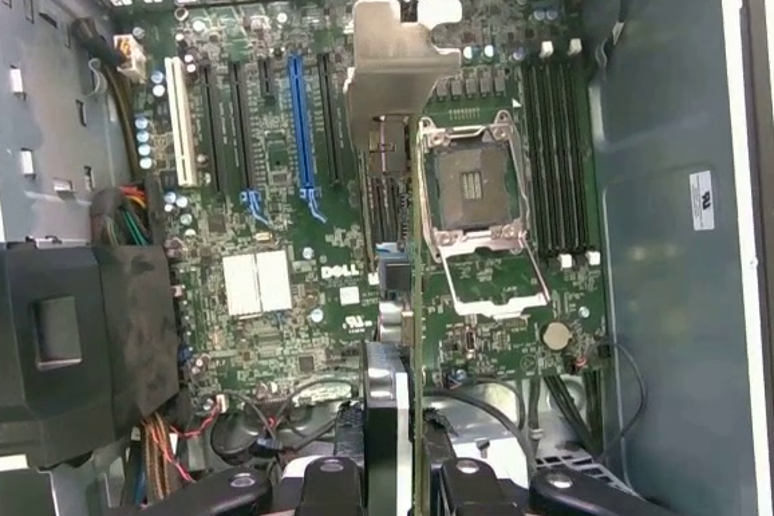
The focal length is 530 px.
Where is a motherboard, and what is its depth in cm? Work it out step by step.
Pixel: (281, 225)
Edge pixels: (163, 199), (591, 156)
Size in pixels = √((591 − 163)² + (199 − 156)²) = 430 px
Real size ≈ 30.4 cm
Distance = focal length × real size ÷ size in pixels = 530 × 30.4 ÷ 430 = 37.5 cm
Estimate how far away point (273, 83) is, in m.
0.367
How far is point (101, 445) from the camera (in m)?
0.251
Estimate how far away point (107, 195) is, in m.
0.310
